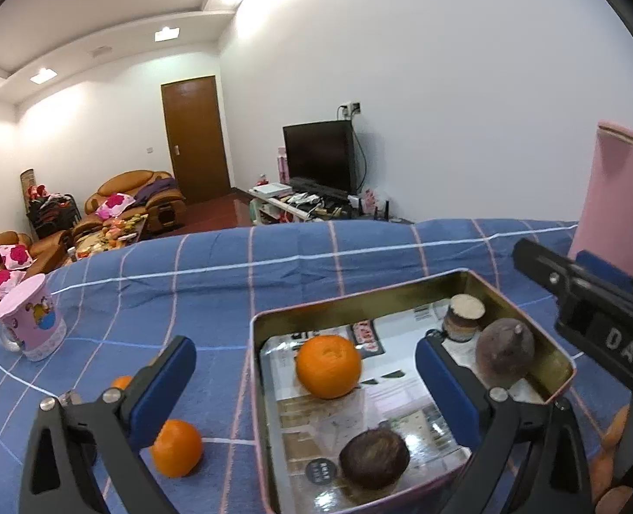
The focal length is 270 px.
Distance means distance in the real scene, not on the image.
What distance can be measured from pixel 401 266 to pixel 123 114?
4.412 metres

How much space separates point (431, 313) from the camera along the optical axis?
0.233 metres

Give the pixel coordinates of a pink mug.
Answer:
(30, 321)

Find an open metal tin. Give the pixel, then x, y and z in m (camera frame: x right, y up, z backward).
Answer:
(398,289), at (0.069, -0.027, -0.215)

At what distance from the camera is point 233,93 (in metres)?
3.084

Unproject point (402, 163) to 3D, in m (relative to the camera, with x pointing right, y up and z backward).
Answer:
(0.456, 0.491, -1.292)

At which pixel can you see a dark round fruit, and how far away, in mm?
(374, 458), 107 mm

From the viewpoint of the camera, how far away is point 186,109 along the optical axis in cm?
330.4

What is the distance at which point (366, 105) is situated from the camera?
4.437ft

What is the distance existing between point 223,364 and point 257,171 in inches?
125.45

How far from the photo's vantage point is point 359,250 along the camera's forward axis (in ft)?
0.877

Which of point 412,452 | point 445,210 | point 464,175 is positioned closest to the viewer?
point 412,452

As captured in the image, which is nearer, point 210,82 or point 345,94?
point 345,94

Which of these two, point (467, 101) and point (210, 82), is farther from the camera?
point (210, 82)

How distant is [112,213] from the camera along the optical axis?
243.3 centimetres

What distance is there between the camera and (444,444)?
123mm

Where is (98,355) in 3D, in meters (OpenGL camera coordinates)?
(-0.229, -0.104, -0.197)

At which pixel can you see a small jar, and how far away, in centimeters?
(463,317), 18.8 centimeters

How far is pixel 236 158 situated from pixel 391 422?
4.097 m

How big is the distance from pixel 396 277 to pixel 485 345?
119 millimetres

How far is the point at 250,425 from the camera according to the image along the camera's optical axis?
6.00 inches
